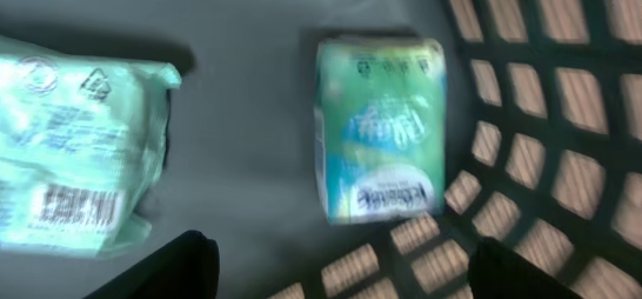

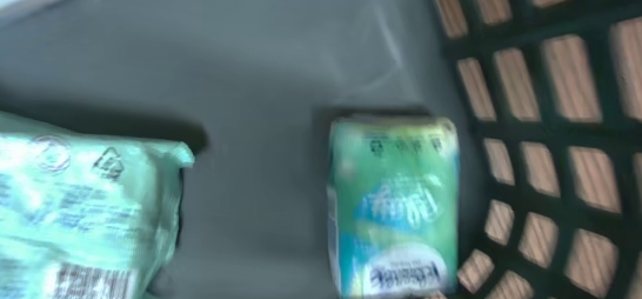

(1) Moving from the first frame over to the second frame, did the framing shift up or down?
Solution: up
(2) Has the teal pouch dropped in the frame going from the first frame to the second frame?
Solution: yes
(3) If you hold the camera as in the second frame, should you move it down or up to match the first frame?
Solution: down
